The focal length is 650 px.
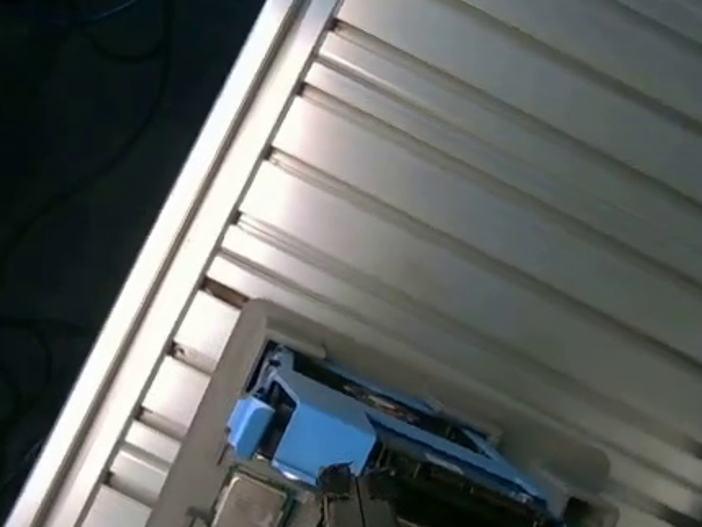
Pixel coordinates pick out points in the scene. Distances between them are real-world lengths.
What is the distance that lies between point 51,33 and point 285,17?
97.3 centimetres

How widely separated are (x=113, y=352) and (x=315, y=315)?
0.367 feet

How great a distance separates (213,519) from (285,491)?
4.0cm

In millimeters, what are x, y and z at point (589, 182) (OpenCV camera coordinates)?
(132, -45, 368)

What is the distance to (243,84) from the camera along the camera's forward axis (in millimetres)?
351

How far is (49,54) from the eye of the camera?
1.132 m

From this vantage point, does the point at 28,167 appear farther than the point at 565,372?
Yes

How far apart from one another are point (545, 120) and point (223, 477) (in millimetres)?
261

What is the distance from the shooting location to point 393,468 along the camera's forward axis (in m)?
0.201

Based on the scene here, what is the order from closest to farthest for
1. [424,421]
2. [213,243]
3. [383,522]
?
1. [383,522]
2. [424,421]
3. [213,243]

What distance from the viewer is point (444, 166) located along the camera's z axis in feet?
1.187

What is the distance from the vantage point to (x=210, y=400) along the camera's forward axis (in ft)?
1.130

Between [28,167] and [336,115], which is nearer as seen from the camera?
[336,115]

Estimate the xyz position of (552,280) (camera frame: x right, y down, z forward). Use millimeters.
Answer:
(110, 9, 365)

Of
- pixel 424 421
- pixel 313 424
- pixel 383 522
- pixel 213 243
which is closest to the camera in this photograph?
pixel 383 522

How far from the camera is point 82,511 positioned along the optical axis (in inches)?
13.53

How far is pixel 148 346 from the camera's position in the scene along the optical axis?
0.347m

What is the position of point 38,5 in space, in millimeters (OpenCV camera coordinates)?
(-568, -469, 1130)

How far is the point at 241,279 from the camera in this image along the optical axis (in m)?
0.352

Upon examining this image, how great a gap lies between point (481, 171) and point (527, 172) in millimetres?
25

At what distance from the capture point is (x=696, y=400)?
0.371m

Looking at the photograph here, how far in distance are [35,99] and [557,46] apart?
1.041m

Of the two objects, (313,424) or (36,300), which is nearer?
(313,424)
